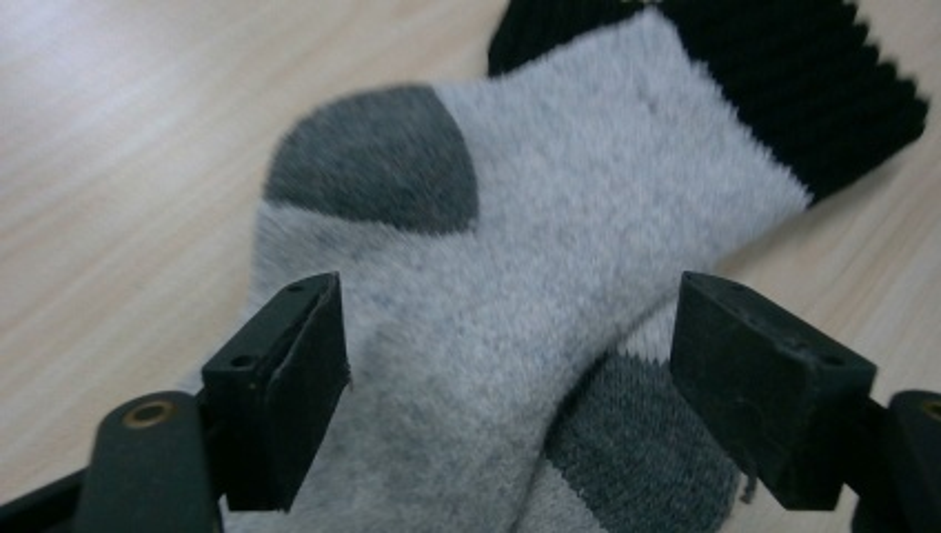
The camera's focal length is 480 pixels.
Tell me how wide the grey fabric at (371, 161) is.
A) 0.052 meters
B) 0.114 meters
C) 0.024 meters
-> A) 0.052 meters
Can you measure the sock at (511, 203) to the grey fabric at (371, 161)?
A) 0.059 meters
B) 0.040 meters
-> B) 0.040 meters
